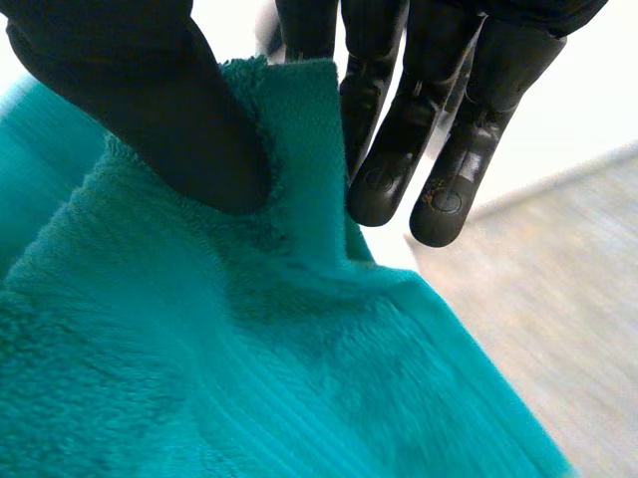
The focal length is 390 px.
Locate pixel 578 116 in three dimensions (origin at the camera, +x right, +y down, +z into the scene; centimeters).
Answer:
(49.3, -22.4, 72.8)

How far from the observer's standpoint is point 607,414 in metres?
0.514

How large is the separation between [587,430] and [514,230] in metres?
0.360

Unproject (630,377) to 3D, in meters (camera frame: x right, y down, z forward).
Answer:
(0.424, 0.192, 0.523)

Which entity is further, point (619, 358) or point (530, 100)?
point (530, 100)

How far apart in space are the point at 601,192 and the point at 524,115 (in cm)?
20.0

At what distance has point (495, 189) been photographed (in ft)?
2.567

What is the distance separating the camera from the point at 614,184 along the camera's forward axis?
0.693 meters

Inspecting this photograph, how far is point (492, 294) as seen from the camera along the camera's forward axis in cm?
70.2

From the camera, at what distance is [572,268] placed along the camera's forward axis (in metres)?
0.649

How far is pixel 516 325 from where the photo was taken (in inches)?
25.45

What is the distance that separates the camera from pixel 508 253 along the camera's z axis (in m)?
0.731

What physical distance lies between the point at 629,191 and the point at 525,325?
300mm

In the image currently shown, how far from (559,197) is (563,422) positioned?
0.408 m

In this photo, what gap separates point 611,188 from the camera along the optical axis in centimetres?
69.2

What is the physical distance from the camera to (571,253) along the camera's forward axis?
0.665m

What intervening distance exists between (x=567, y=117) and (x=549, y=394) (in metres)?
0.505

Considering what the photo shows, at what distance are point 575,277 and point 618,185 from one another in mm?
198

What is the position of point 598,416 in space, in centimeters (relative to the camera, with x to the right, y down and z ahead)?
(37.7, 24.1, 51.8)
